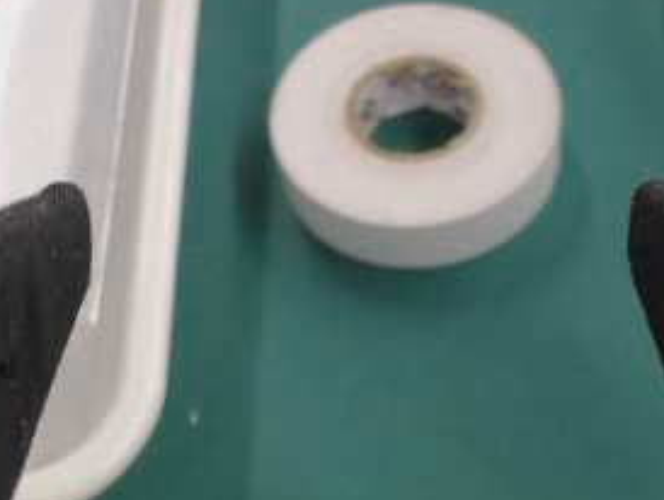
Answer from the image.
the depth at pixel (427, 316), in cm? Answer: about 38.7 cm
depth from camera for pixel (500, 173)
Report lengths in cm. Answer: about 38.5 cm
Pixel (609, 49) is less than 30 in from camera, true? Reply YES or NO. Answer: YES
